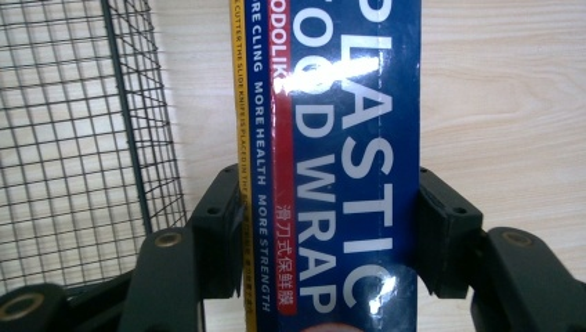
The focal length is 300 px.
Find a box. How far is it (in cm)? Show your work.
Position in the image: (326, 53)
Edges: (239, 166), (418, 166)
Span in pixels = 418 - 239 = 179 px
True span: about 4.7 cm
Distance from the camera = focal length * true span / span in pixels = 300 * 4.7 / 179 = 7.9 cm
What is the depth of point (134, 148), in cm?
13.9
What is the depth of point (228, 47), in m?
0.216
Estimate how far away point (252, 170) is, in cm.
7.7
